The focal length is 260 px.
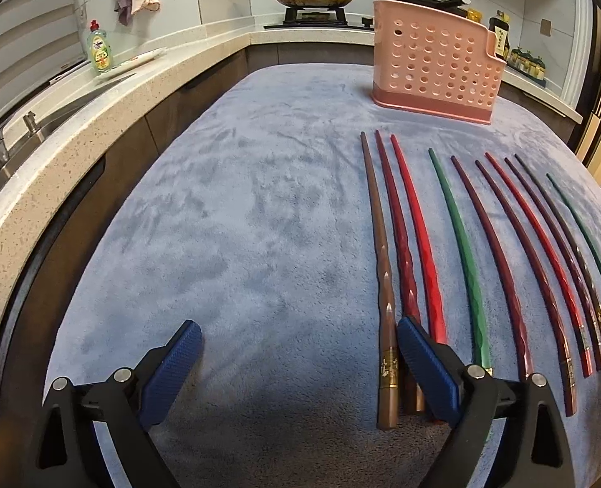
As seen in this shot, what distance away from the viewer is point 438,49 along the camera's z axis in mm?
203

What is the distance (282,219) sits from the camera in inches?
6.52

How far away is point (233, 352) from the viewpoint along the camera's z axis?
0.373ft

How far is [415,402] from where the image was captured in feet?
0.30

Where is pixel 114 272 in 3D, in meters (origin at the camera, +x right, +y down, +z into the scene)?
(-0.130, 0.019, 0.145)

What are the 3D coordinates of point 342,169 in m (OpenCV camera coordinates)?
(0.034, -0.059, 0.196)

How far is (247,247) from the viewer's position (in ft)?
0.50

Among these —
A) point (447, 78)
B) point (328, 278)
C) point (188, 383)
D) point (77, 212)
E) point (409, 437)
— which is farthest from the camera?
point (447, 78)

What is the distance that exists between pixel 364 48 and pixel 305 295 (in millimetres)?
748

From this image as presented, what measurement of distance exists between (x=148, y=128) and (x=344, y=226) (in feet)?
1.02

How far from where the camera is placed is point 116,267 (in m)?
0.15

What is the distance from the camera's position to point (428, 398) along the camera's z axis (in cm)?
7.3

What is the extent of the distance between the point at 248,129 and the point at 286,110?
59 millimetres

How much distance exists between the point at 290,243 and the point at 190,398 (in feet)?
0.34

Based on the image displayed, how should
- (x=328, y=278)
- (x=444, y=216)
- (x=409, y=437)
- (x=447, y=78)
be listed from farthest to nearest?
(x=447, y=78) > (x=444, y=216) > (x=328, y=278) > (x=409, y=437)

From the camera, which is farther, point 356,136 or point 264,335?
point 356,136

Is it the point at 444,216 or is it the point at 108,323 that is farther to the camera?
the point at 444,216

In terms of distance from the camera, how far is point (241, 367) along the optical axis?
109mm

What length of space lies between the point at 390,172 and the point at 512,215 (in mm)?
112

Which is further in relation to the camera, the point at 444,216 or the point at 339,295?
the point at 444,216

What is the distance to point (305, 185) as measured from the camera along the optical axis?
7.32 inches

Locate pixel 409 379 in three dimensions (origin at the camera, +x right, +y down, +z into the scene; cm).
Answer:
(5.1, 6.3, 10.0)

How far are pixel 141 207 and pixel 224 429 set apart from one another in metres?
0.18
